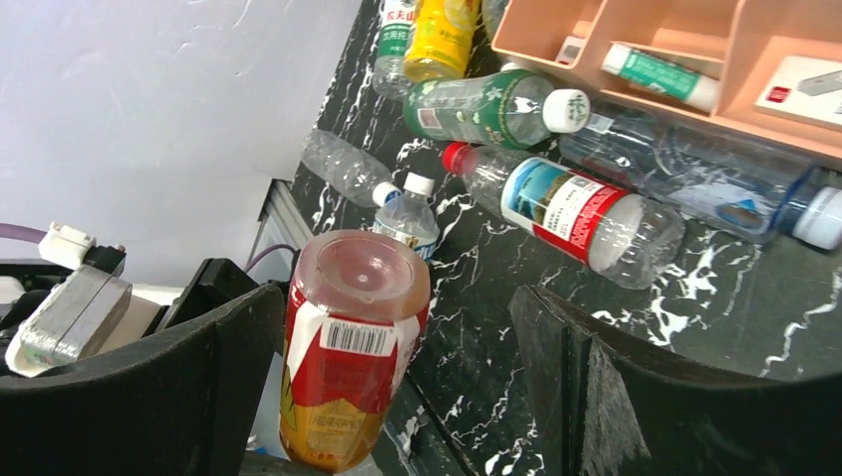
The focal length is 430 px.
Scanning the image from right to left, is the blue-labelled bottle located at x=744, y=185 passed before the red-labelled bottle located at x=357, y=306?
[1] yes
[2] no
[1]
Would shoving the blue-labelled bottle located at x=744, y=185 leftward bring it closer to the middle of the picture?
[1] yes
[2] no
[1]
